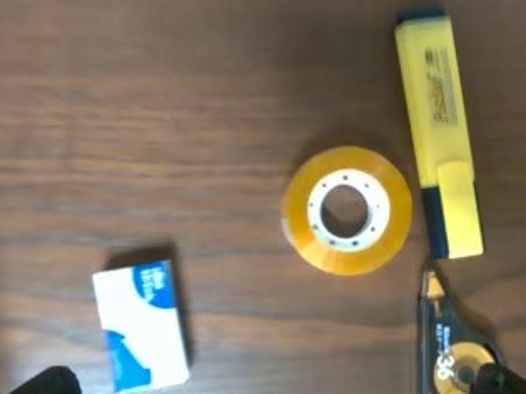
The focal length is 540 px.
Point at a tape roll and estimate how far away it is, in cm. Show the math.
Position in the image: (346, 167)
Edge pixels: (283, 211), (411, 211)
Size in the image = 411 - 283 = 128 px
Real size ≈ 5.6 cm
Depth = focal length * real size / size in the image = 540 * 5.6 / 128 = 23.6 cm
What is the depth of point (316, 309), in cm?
24.9
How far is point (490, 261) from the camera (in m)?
0.26
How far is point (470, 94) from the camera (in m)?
0.26
